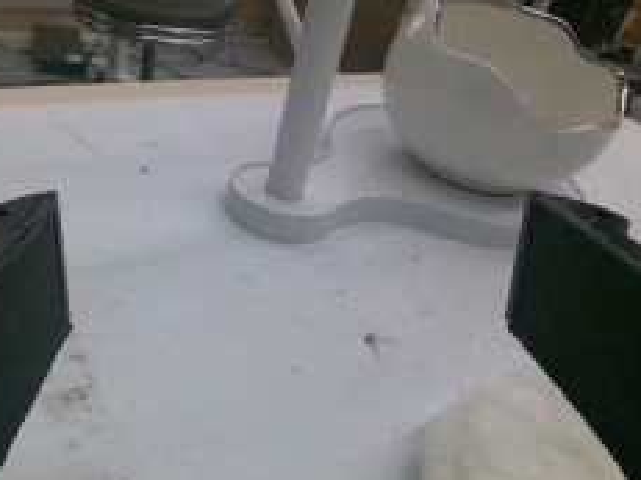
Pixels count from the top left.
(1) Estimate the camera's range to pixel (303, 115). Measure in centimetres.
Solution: 28.5 centimetres.
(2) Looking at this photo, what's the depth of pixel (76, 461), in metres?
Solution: 0.164 metres.
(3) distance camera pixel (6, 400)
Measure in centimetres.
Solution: 7.5 centimetres.
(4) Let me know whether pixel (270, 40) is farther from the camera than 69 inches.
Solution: Yes.
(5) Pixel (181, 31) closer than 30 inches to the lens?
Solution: No.
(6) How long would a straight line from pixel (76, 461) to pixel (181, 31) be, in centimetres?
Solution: 101.6 centimetres.
